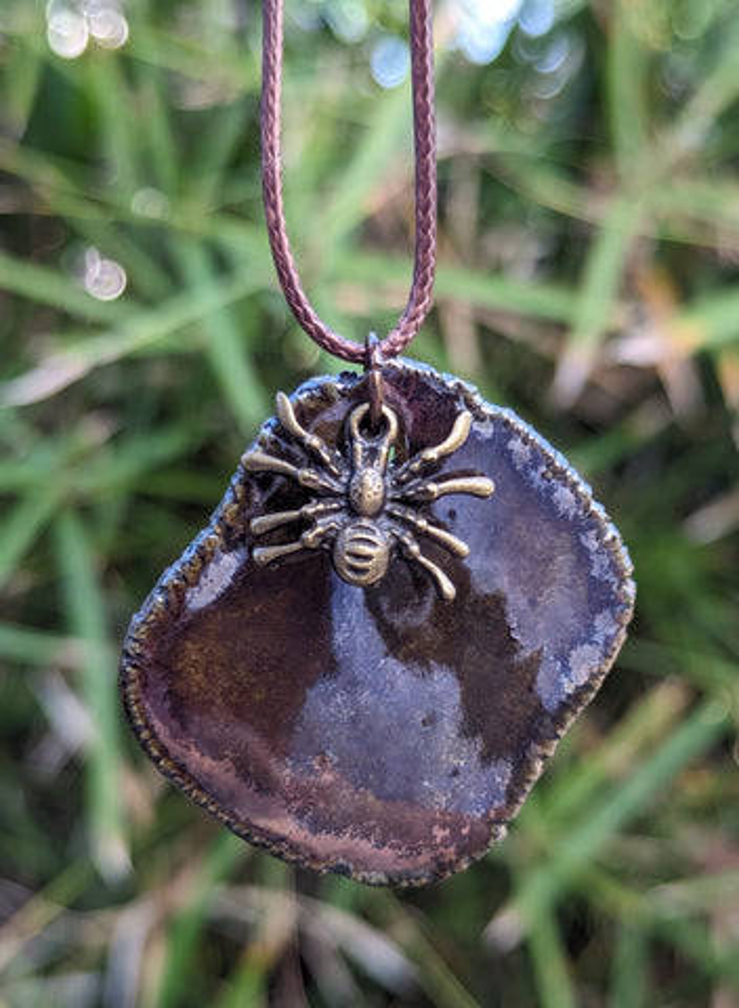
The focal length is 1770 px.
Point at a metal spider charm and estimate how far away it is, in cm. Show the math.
Pixel: (366, 498)
Endpoints: (244, 467), (488, 496)
Size in the image = √((488 − 244)² + (496 − 467)²) = 246 px
Actual size ≈ 2.0 cm
Distance = focal length × actual size / size in the image = 1770 × 2.0 / 246 = 14.4 cm
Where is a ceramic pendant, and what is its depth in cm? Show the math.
Pixel: (378, 631)
Endpoints: (236, 832), (525, 425)
Size in the image = √((525 − 236)² + (832 − 425)²) = 499 px
Actual size ≈ 4.1 cm
Distance = focal length × actual size / size in the image = 1770 × 4.1 / 499 = 14.5 cm
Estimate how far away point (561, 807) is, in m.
0.22
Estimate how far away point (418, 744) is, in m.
0.15
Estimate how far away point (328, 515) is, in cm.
14.3
